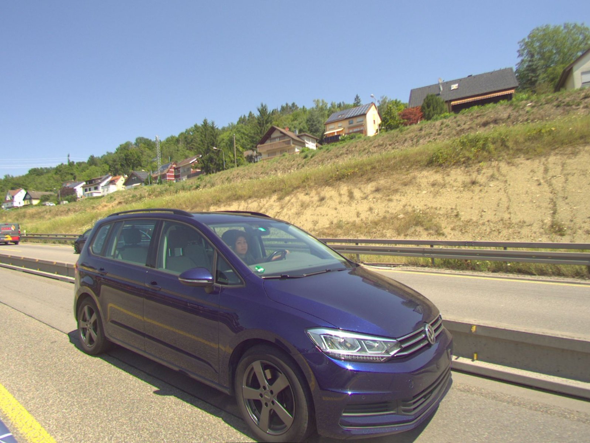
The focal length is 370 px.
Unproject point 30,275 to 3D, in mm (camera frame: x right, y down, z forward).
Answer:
(-8501, 1675, 11176)

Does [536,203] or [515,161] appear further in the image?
[515,161]

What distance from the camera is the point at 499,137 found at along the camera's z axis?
2091cm

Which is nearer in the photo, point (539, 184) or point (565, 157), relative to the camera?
point (539, 184)

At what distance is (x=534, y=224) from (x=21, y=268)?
18.6m

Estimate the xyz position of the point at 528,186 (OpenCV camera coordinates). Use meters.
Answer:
(9.99, -1.45, 16.75)

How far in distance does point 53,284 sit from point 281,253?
7935 mm

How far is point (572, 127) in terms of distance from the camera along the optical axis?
18.8m

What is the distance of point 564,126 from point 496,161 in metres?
3.59

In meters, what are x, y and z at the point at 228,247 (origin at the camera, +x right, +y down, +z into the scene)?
(-0.84, 0.31, 4.48)

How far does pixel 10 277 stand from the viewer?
10726mm

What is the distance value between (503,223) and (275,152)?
207 feet

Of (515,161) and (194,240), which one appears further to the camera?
(515,161)

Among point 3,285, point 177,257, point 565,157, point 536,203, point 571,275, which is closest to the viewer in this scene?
point 177,257

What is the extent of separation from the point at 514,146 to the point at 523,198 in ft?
15.5

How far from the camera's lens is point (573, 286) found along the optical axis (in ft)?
28.9

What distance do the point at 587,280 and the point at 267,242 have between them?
8811mm

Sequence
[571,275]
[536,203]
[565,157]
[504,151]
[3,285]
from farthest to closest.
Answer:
[504,151] → [565,157] → [536,203] → [571,275] → [3,285]

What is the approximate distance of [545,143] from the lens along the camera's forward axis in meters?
19.1

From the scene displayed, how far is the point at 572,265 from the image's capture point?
10.1m

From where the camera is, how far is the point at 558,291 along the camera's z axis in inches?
325

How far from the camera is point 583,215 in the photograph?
14313 millimetres

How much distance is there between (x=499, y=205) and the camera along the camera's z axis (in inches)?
643
